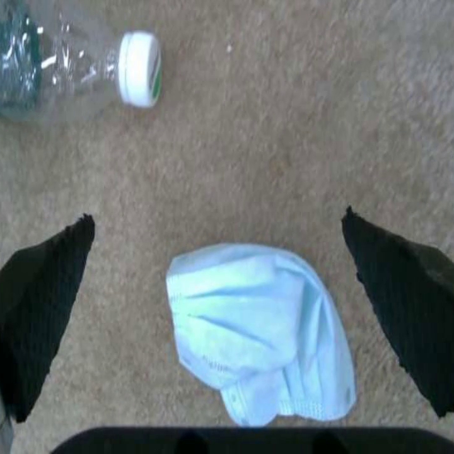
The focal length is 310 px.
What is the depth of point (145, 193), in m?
0.223
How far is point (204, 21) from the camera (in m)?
0.201
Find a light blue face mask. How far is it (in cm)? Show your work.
Pixel: (258, 331)
Edge pixels: (176, 348), (340, 322)
Span in the image = √((340 − 176)² + (348 − 322)²) = 166 px
Real span ≈ 10.5 cm
Depth = focal length × real span / span in the image = 310 × 10.5 / 166 = 19.6 cm
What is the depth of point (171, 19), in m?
0.206
